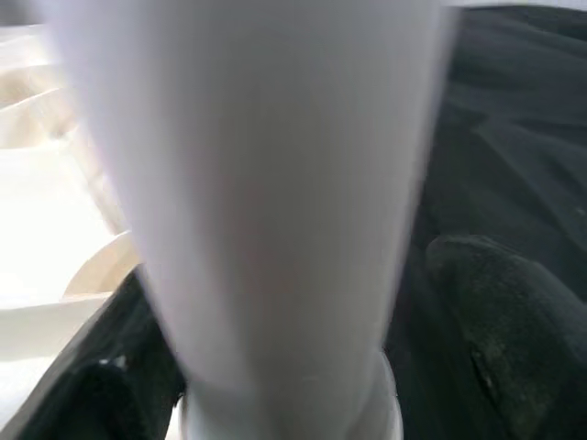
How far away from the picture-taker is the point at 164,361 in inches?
2.47

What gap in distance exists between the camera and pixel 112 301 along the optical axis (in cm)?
6.4

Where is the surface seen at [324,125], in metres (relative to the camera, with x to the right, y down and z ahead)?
(0.004, -0.011, 0.044)

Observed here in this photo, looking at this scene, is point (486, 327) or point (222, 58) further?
point (486, 327)

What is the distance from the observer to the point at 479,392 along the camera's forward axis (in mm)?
76

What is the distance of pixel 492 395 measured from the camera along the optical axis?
0.070m

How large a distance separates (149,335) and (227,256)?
2.3 cm

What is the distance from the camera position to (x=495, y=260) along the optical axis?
2.67 inches

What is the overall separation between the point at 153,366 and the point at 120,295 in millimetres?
13

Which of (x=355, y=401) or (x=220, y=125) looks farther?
(x=355, y=401)

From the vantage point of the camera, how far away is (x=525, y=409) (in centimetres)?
6.5

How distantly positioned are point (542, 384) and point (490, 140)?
0.163 metres

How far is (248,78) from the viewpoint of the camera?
0.126ft

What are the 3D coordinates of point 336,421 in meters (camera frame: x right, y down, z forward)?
(0.007, 0.034, 0.062)

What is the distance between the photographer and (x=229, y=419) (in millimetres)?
64

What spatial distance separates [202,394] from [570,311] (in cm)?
6.1

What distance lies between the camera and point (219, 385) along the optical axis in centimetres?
6.0

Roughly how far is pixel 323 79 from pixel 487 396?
0.070m

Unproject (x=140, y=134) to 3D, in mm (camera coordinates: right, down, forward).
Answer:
(-18, -9, 43)
